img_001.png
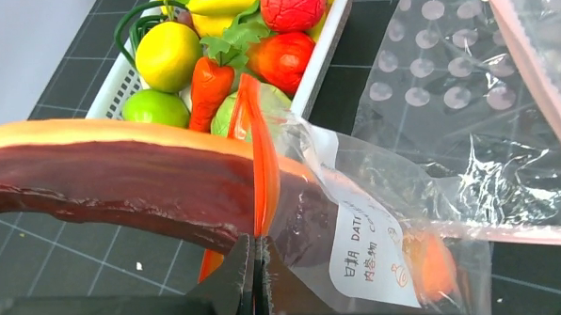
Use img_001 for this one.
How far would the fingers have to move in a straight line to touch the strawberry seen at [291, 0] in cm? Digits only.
28.5
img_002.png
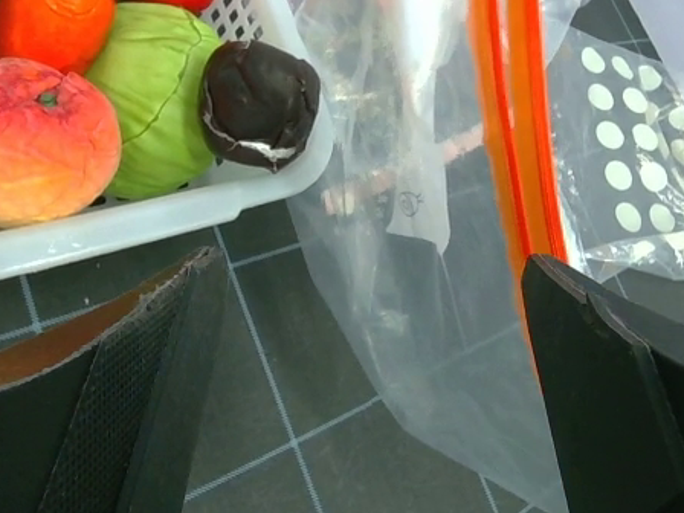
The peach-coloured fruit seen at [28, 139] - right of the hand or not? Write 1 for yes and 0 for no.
0
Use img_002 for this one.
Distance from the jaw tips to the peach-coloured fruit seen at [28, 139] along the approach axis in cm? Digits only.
6.7
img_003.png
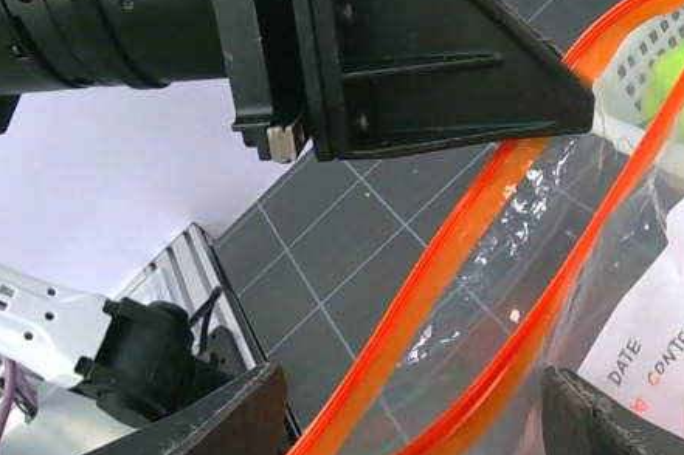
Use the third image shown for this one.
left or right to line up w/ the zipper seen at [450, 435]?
right
